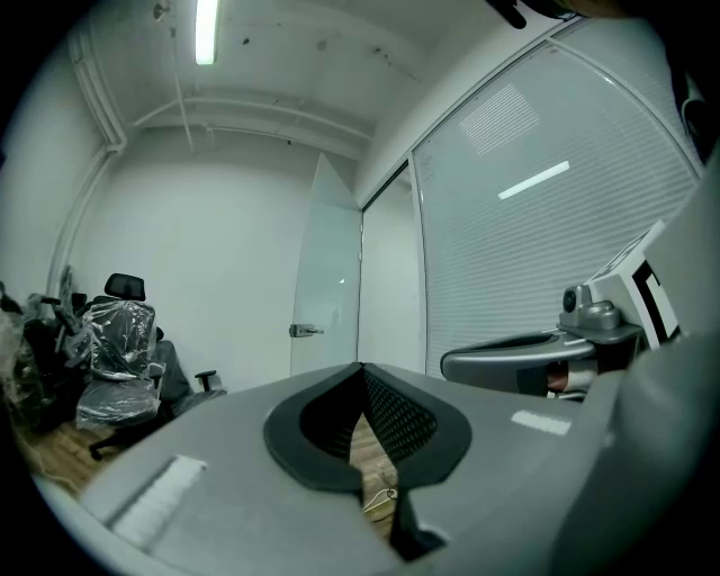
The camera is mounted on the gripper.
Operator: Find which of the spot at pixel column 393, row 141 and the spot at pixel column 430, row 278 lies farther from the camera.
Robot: The spot at pixel column 393, row 141.
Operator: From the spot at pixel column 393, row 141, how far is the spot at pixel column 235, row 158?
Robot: 6.1 feet.
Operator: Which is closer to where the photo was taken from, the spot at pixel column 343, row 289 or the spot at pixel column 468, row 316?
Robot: The spot at pixel column 468, row 316.
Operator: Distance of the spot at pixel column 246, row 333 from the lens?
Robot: 4.5 feet.
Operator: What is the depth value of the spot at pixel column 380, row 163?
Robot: 5.1 feet.
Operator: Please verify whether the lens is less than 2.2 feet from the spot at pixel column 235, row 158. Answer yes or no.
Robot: No.
